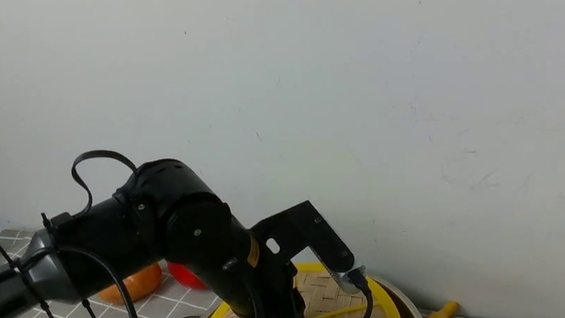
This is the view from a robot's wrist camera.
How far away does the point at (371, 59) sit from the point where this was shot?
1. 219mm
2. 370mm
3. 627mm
3.

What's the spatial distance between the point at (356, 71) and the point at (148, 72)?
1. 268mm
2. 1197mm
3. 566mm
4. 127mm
1.

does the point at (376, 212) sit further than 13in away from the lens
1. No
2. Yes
2.

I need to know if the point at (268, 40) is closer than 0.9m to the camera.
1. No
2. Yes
2.

